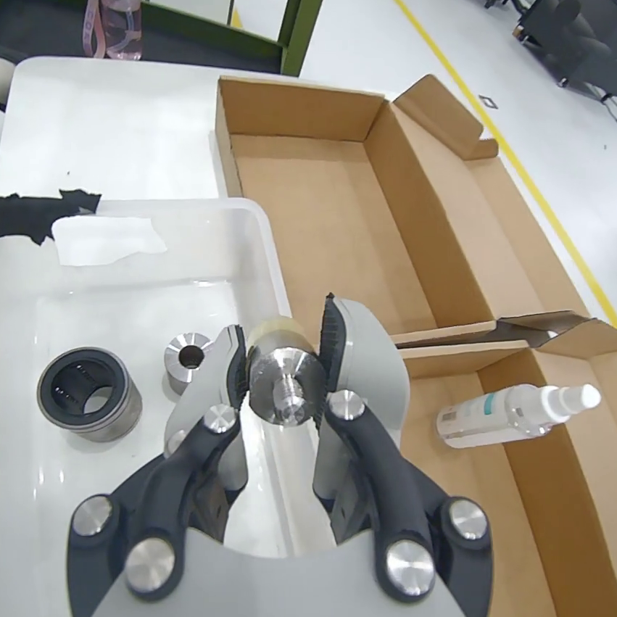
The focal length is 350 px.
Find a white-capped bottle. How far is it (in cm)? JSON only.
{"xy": [521, 412], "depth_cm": 24.4}
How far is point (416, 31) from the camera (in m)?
2.159
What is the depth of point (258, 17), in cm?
174.1
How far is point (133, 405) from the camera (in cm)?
24.2
